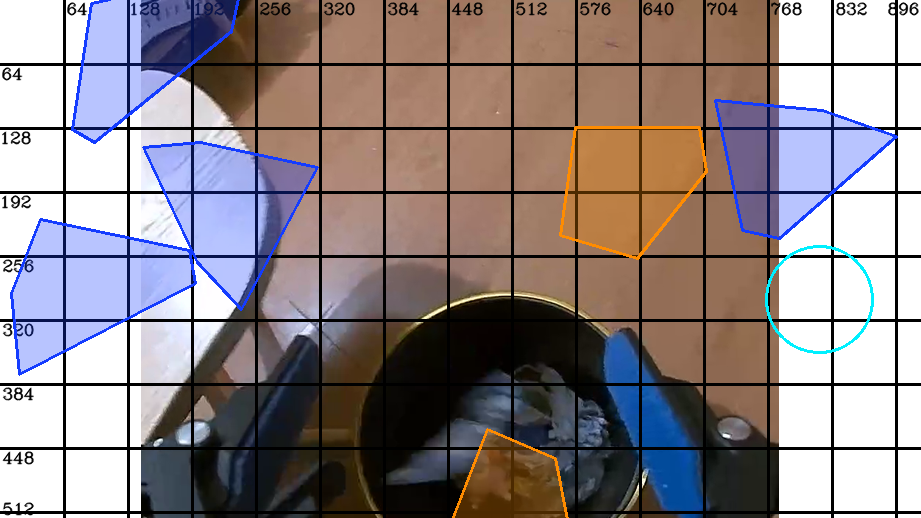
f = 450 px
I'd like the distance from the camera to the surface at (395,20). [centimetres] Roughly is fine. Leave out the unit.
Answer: 113
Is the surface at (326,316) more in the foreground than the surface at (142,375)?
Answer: no
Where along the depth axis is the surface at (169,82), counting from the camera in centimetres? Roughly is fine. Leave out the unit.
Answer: 40
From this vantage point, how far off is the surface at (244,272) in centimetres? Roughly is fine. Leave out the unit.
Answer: 24
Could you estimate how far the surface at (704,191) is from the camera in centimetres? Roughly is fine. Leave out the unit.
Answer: 66
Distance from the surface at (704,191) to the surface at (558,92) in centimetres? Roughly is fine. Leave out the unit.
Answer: 35
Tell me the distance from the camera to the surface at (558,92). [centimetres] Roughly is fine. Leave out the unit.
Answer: 84
